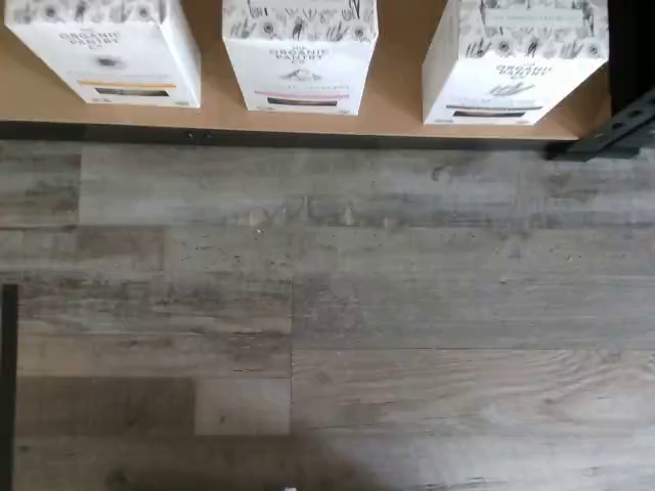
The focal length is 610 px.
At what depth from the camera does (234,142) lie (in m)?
0.721

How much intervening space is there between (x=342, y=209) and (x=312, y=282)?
0.094 m

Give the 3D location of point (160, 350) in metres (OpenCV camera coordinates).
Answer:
(-0.200, 0.106, 0.702)

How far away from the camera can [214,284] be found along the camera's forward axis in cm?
71.2

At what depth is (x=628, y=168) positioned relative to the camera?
0.748 meters

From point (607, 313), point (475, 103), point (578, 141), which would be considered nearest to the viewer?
point (475, 103)

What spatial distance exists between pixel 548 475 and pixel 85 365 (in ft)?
1.762

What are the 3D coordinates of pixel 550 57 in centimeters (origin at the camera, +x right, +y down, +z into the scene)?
(16.9, -15.7, 49.1)

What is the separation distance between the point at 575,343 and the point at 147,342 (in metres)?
0.493

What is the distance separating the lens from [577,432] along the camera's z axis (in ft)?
2.337

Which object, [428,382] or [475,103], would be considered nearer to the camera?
[475,103]

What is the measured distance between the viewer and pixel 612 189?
2.443 ft

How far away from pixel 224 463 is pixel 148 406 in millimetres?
106

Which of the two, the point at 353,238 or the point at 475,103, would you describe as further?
the point at 353,238

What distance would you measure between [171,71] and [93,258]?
258mm

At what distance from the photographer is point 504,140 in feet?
2.259

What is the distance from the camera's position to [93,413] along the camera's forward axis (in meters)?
0.693

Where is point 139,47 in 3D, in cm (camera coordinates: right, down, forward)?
(-16.5, -17.5, 52.1)

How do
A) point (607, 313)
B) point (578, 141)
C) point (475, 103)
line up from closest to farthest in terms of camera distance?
point (475, 103), point (578, 141), point (607, 313)

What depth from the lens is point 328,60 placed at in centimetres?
52.2

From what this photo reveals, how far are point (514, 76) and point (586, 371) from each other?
37.2cm

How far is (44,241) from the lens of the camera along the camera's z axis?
71.0cm

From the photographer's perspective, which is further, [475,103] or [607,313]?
[607,313]
